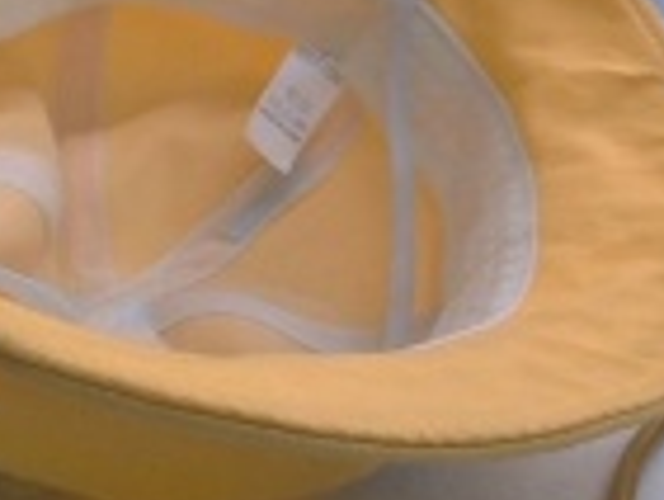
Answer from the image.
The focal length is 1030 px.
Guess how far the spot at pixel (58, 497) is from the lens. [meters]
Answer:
0.206m
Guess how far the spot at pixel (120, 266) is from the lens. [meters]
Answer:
0.272m
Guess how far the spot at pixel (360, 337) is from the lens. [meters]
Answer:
0.252m
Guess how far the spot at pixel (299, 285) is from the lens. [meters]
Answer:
0.268m
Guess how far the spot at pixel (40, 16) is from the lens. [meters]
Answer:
0.244m
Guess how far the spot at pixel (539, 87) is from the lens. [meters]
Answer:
0.244m
